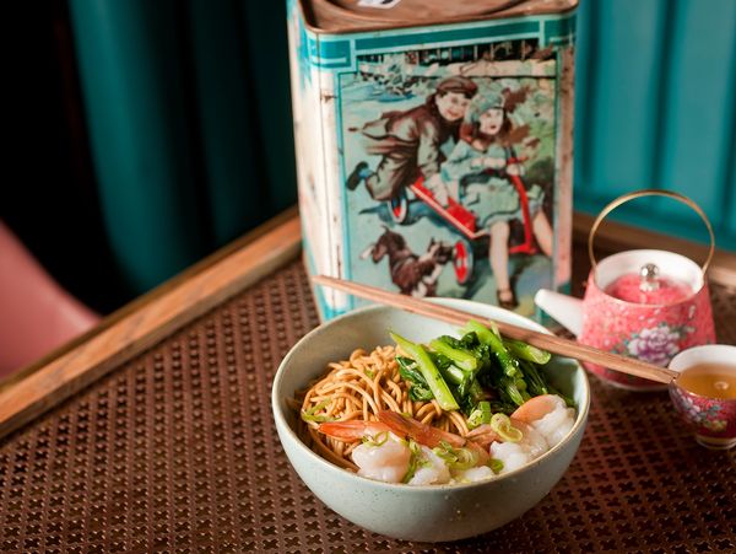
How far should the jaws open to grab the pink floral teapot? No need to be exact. 115 millimeters
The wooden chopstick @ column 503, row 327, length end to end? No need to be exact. 227 millimeters
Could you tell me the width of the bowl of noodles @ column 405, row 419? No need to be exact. 174 millimeters
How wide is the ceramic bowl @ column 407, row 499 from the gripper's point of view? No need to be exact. 163 millimeters
